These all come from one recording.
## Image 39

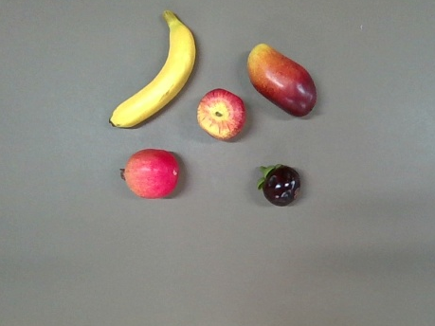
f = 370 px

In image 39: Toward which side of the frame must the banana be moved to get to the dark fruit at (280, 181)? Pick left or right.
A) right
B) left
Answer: A
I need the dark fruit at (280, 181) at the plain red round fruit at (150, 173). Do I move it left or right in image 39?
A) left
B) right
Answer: A
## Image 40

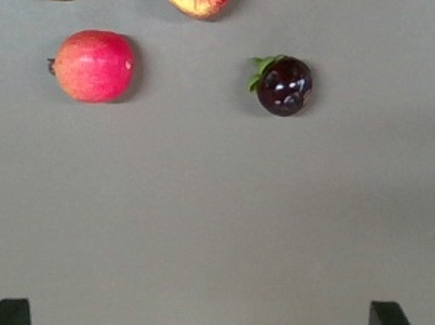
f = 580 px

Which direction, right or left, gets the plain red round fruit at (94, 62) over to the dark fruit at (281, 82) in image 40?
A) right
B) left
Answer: A
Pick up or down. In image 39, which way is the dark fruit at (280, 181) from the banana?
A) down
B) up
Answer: A
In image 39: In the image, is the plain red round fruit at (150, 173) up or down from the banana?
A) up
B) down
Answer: B
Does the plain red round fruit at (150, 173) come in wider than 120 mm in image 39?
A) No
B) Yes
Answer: A
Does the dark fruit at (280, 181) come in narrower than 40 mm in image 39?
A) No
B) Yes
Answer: A
